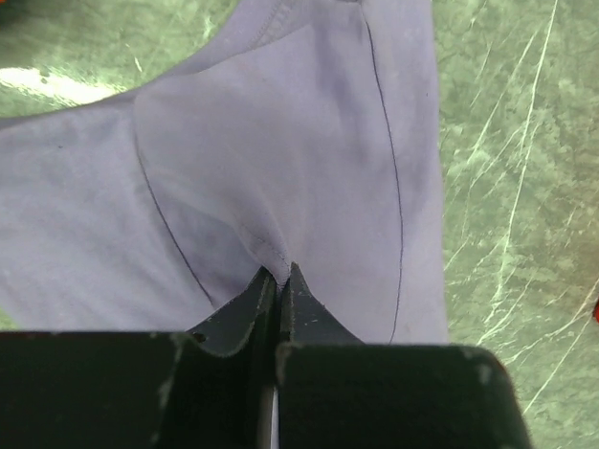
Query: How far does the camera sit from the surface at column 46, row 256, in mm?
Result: 184 millimetres
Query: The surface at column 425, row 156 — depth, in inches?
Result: 9.4 inches
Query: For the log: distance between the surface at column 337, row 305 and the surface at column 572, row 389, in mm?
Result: 297 millimetres
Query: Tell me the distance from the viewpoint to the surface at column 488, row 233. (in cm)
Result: 28.3 centimetres
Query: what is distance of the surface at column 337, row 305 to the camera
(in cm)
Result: 24.0 centimetres
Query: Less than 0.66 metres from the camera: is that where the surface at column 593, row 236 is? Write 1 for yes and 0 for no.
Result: 1
